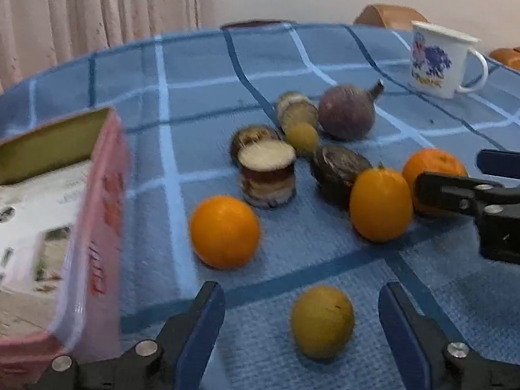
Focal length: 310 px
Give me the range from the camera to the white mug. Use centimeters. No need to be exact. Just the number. 33
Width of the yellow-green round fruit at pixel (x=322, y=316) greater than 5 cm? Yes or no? no
